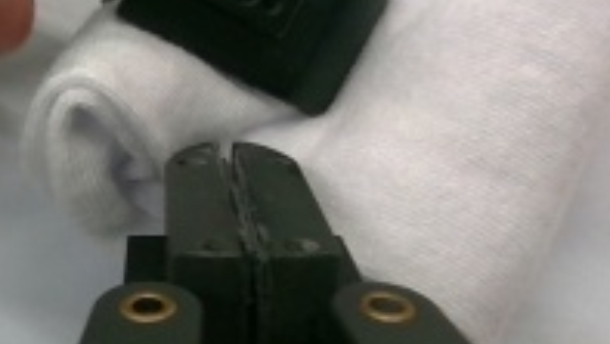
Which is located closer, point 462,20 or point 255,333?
point 255,333

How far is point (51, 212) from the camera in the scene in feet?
0.421

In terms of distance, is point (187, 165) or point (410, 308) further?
point (187, 165)

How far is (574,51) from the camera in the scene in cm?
10.9

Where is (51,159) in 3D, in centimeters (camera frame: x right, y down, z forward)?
(-4.1, -0.2, 10.5)

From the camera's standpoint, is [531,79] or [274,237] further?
[531,79]

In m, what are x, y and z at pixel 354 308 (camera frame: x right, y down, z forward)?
(0.005, 0.014, 0.070)

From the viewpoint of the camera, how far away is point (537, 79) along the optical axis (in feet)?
0.363

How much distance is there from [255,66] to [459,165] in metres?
0.034

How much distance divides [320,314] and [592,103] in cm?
5.4

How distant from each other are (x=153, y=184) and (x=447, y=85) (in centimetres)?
4.9

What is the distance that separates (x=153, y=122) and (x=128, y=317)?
1.76 inches

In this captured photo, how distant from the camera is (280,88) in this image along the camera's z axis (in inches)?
4.10

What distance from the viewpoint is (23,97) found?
14.6 centimetres

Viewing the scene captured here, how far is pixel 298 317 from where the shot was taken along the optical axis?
74 millimetres

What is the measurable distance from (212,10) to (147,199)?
0.104ft

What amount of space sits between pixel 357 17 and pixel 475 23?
0.058 feet

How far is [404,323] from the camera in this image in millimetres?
69

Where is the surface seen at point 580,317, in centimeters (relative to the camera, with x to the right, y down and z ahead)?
(4.3, 2.3, 11.9)

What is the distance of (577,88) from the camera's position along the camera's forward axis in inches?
4.44

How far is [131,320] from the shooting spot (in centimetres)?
6.3
